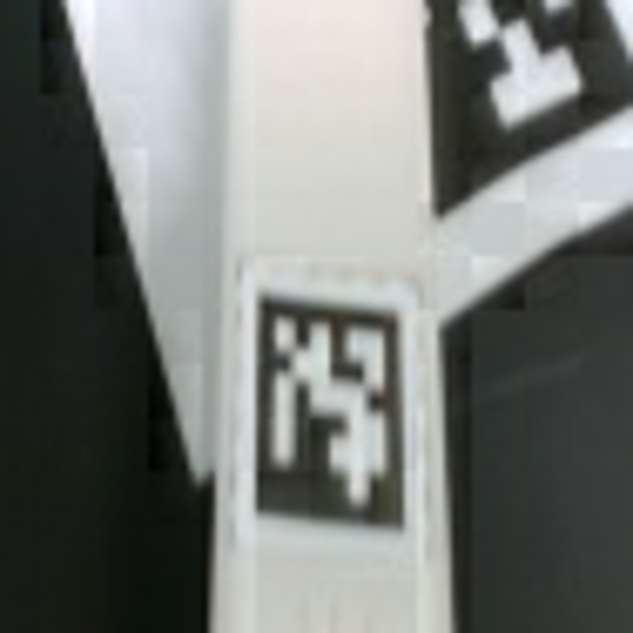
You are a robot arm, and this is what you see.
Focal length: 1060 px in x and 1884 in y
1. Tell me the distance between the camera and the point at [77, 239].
~18.3 centimetres.
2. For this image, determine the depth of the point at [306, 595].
~13.1 centimetres.
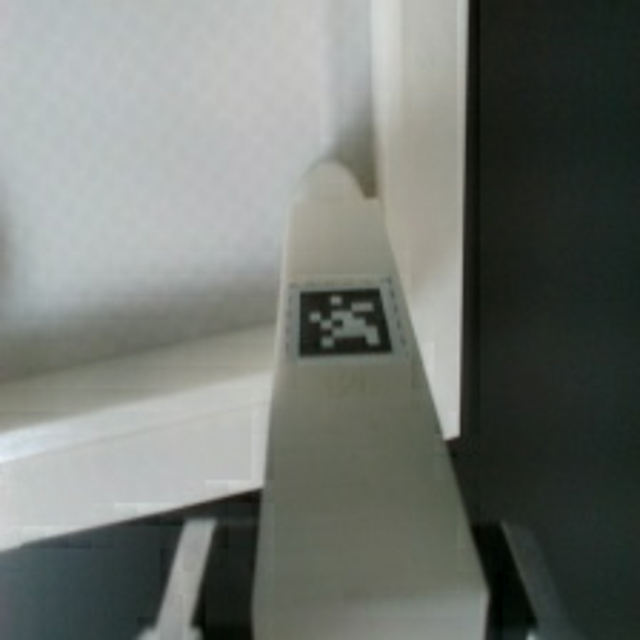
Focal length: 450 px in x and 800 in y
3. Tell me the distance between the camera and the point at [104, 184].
~17.2 centimetres.
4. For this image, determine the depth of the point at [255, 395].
~16.7 centimetres.
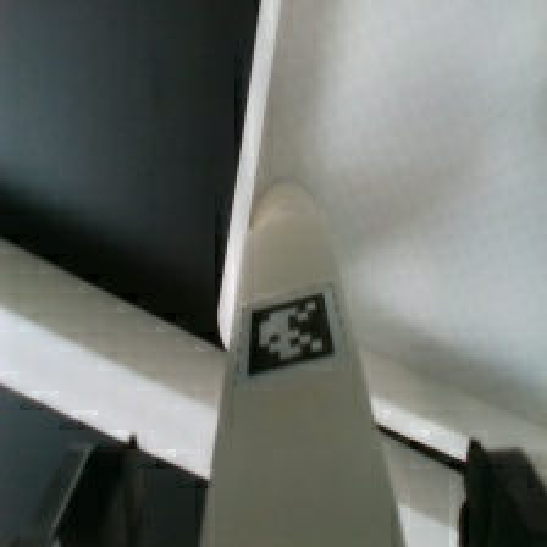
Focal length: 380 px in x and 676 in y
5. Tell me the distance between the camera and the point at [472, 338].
~18.8 centimetres.
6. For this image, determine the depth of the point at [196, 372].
~17.4 centimetres.
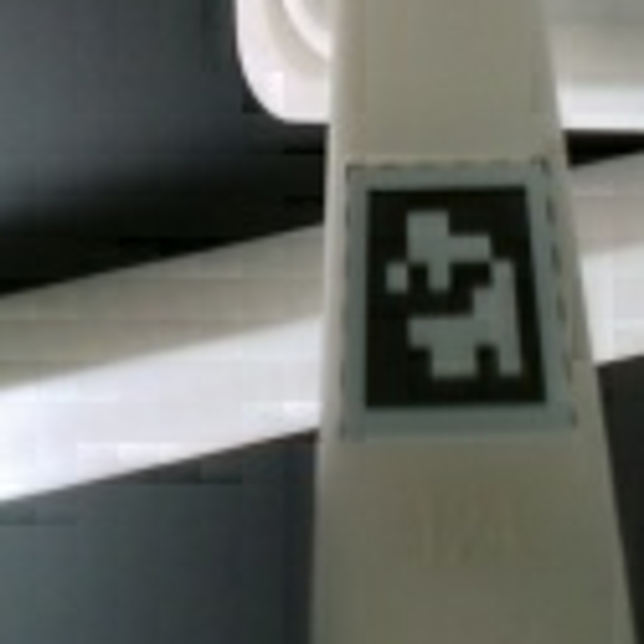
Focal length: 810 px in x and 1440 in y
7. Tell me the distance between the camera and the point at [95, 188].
~24.3 centimetres.
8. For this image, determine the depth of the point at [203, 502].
~27.8 centimetres.
